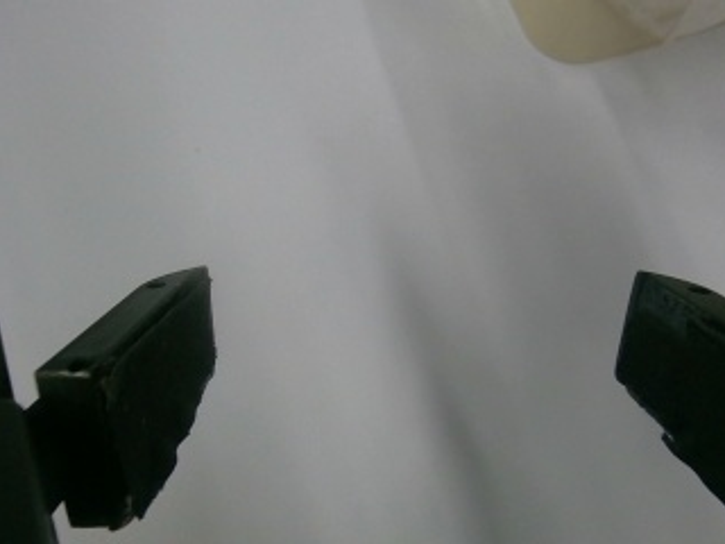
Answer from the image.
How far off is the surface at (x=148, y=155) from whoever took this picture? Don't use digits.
two hundred twenty-eight millimetres
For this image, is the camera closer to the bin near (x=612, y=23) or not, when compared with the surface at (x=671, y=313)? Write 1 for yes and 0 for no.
0
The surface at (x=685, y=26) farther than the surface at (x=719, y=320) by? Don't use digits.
one hundred forty-six millimetres
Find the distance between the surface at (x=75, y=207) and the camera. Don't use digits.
two hundred twenty-six millimetres
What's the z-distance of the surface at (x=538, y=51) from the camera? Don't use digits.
two hundred twenty-five millimetres
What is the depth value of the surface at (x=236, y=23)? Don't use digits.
two hundred thirty-five millimetres
